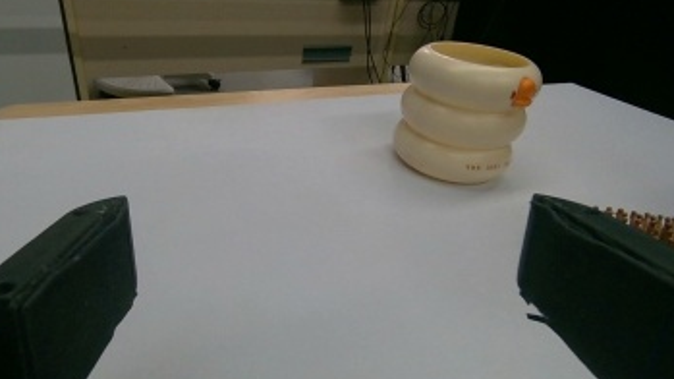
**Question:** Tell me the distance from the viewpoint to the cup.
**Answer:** ~32.1 cm

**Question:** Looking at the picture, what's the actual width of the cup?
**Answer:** ~9.6 cm

